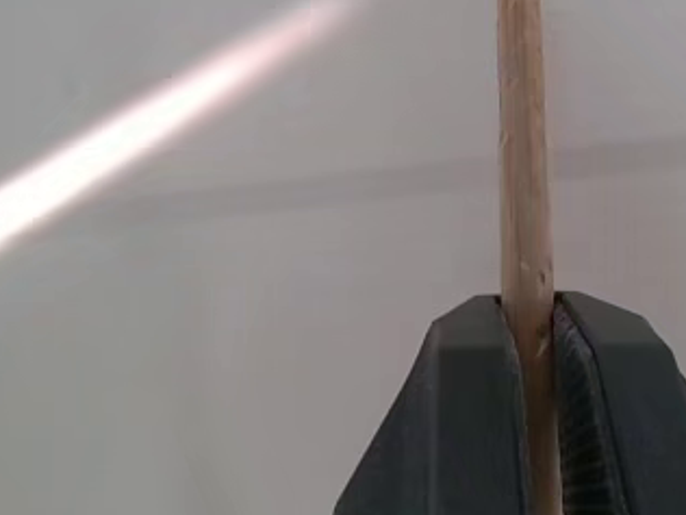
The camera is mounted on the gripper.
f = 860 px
What's the camera's distance to the spot at (163, 187)? Roughly is fine. Answer: 185mm
What's the camera's distance to the spot at (79, 266)? Roughly is fine. Answer: 180mm
What's the camera's distance to the spot at (680, 468)? Roughly is fine. Answer: 64mm
